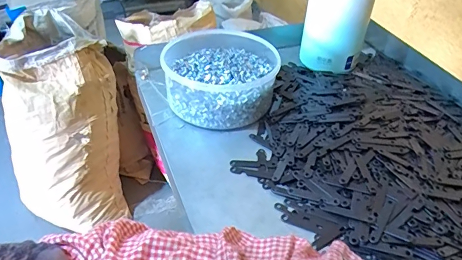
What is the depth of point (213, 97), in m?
0.50
